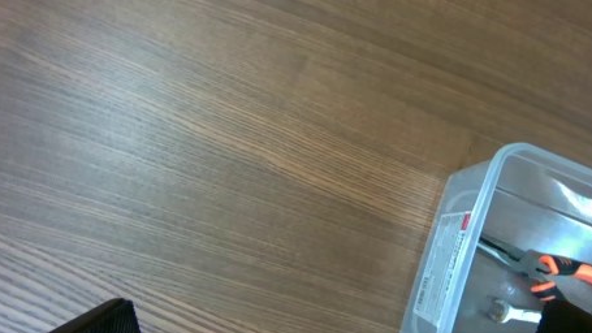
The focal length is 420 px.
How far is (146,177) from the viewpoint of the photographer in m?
0.342

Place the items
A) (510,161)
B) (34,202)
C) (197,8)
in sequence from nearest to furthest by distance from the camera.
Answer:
(510,161)
(34,202)
(197,8)

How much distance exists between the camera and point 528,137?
0.371 meters

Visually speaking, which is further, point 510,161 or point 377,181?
point 377,181

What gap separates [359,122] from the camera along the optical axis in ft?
1.182

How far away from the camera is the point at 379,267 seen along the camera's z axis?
34.7 cm

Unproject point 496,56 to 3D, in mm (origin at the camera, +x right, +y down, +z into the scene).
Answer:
(188, -103, 378)

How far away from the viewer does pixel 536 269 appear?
0.344 meters

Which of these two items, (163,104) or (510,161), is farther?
(163,104)

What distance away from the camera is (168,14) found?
1.178ft

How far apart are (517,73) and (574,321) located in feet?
1.175

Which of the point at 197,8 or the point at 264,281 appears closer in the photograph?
the point at 264,281

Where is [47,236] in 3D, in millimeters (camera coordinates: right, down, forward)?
(-183, 52, 332)

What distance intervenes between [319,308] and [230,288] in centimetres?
7.2

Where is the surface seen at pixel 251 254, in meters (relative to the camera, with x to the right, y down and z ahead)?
(-0.034, 0.070, 0.341)

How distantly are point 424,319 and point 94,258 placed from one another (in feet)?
0.815

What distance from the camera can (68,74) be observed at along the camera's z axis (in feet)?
1.139

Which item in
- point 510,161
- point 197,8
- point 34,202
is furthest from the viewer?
point 197,8

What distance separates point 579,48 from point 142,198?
42.2 cm

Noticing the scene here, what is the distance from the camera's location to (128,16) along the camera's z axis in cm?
35.6

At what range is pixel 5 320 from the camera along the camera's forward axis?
324 mm

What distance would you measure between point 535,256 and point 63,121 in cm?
40.3

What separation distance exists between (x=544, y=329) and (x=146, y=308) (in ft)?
0.998
